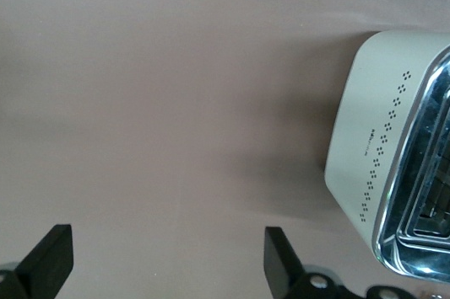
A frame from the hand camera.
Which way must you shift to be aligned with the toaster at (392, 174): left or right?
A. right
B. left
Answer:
A.
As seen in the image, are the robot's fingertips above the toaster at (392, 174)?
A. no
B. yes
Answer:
A.
